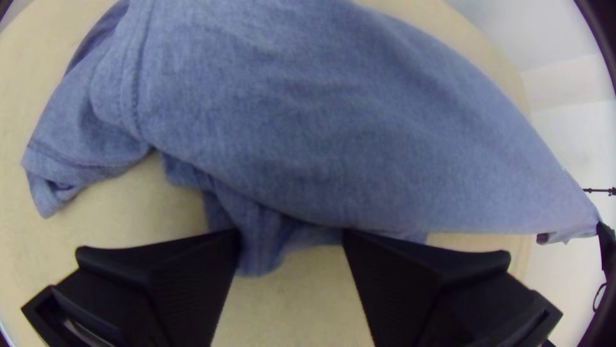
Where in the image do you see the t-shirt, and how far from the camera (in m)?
(321,116), 0.111 m

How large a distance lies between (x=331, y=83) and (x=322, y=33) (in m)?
0.036

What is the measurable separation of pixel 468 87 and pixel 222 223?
0.711ft

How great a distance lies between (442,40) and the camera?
17.7 centimetres

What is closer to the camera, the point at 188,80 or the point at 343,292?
the point at 188,80

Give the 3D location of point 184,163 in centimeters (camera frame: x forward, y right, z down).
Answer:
(10.2, -5.4, -0.7)

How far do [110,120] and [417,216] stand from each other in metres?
0.195

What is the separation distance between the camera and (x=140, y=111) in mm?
94

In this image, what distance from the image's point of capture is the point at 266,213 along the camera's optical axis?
0.111 m

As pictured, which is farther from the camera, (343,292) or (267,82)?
(343,292)

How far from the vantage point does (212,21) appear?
0.332 ft

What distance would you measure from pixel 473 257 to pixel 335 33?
136mm

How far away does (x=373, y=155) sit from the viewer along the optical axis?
11.7cm

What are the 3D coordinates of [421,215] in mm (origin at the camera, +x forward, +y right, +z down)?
(126, 84, 25)

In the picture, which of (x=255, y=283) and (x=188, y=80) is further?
(x=255, y=283)

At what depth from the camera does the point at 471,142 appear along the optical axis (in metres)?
0.136

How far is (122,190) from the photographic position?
98mm

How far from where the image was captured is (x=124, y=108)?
0.299 ft
